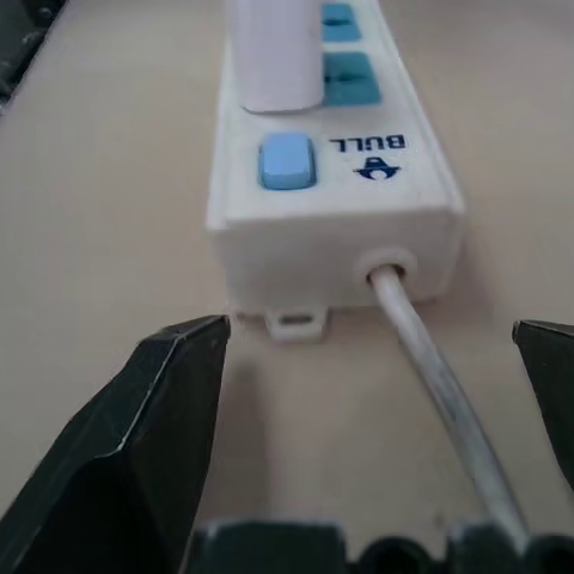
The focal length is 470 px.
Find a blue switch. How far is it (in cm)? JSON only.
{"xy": [286, 154], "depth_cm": 10.2}
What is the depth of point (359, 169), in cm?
10.4
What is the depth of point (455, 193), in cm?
10.1
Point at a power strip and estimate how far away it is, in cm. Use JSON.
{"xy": [362, 197], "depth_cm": 9.8}
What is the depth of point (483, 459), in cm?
8.7
